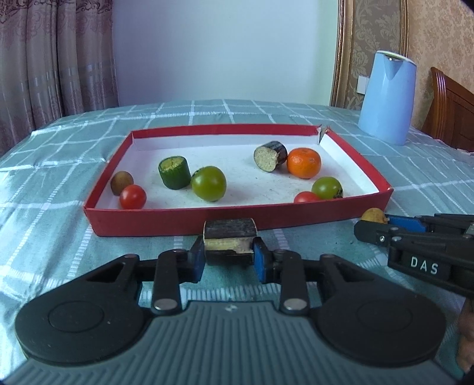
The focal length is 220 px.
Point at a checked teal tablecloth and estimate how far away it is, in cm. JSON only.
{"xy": [59, 178], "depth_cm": 25.3}
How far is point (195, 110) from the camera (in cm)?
52.9
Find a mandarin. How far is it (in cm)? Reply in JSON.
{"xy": [304, 163], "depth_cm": 25.7}
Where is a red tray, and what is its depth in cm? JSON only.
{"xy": [184, 221], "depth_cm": 17.4}
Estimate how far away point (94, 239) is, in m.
0.174
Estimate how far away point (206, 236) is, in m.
0.138
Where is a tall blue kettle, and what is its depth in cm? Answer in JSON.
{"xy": [387, 98], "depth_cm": 41.0}
